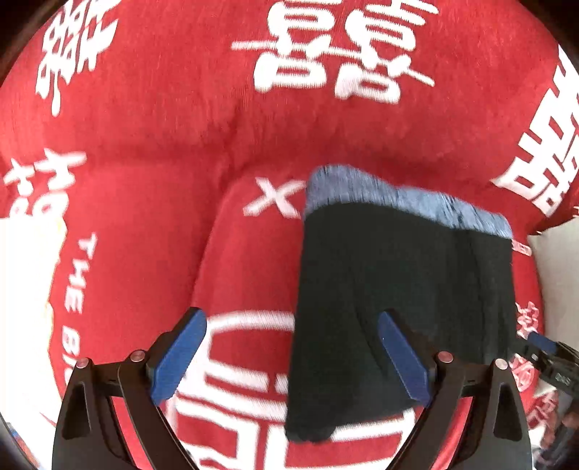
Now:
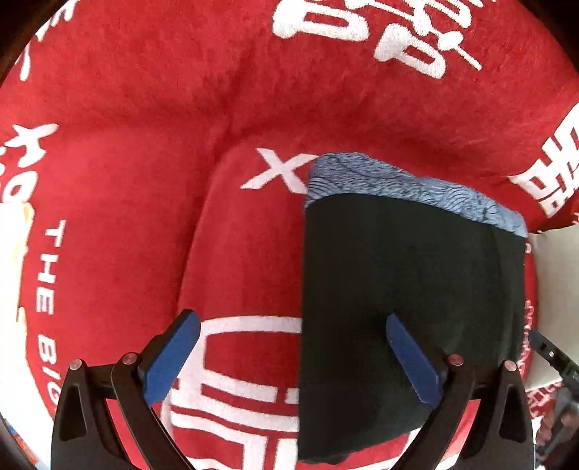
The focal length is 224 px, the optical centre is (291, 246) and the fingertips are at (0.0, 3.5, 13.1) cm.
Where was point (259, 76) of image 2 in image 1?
[249, 122]
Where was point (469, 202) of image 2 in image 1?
[443, 207]
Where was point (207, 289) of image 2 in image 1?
[214, 293]
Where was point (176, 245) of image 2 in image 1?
[189, 258]
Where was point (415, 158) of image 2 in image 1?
[393, 174]
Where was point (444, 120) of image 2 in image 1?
[409, 138]
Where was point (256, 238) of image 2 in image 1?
[255, 251]
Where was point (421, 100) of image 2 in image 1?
[383, 124]
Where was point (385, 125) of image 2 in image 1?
[357, 150]
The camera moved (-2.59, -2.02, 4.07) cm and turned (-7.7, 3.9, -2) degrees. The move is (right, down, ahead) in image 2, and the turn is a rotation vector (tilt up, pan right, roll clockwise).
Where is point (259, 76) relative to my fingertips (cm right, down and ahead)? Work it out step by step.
Same point in image 1: (249, 122)
Lens distortion: large, but it has little effect on this depth
With the camera's turn undone = (249, 122) rotated by (7.7, -3.9, 2) degrees = (234, 75)
Shift in x = 234 - 259 = -25 px
Pixels from centre = 234 - 291 = -57 px
Depth = (focal length · move right - pixels from centre · move ahead) / shift = (224 · (-2.59) - (-57) · 4.07) / (-25) = (-580.16 - (-231.99)) / (-25) = -348.17 / (-25) = 13.9 cm
Right of the camera ≈ -2.6 cm
Down from the camera ≈ -13.5 cm
Offset = (right, down, depth) - fingertips = (-2.6, -13.5, 13.9) - (0.0, 3.5, 13.1) = (-2.6, -17.0, 0.8) cm
Between the fingers? no
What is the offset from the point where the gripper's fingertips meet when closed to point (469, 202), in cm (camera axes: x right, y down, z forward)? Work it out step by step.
Same point in image 1: (443, 207)
Lens distortion: too large to triangulate
Depth ≈ 14.8 cm
Right of the camera ≈ 15.6 cm
Down from the camera ≈ -3.9 cm
Offset = (right, down, depth) - fingertips = (15.6, -3.9, 14.8) - (0.0, 3.5, 13.1) = (15.6, -7.4, 1.7) cm
Between the fingers? no
